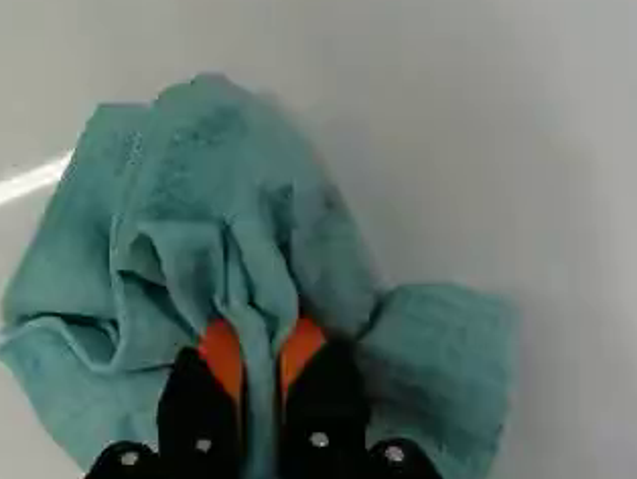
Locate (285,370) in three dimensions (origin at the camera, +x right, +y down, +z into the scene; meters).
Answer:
(-0.010, 0.038, 0.140)

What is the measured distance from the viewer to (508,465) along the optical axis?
0.653 ft

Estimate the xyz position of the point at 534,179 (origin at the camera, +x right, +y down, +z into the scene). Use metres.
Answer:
(0.082, -0.023, 0.198)

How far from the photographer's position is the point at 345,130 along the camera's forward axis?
20.7 centimetres

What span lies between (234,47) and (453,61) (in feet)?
0.303

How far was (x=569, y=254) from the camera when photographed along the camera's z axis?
19.7cm

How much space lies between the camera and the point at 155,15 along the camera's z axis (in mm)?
218

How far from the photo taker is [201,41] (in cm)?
21.5

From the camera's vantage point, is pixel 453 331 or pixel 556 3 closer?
pixel 453 331

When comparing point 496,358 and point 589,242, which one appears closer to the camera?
point 496,358

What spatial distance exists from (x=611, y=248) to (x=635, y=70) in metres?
0.066

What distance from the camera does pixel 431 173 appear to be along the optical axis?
0.667ft

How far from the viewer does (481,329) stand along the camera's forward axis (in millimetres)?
176

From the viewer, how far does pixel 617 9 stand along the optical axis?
0.195m

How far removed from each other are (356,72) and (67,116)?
0.138 meters

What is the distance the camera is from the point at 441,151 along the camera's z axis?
203 mm

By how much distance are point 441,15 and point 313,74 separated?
0.055m

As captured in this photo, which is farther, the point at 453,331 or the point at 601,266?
the point at 601,266

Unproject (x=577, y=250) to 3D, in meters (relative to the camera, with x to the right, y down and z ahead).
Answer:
(0.096, 0.004, 0.196)

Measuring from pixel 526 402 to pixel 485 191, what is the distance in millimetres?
84

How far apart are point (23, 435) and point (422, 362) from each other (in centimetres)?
20.1
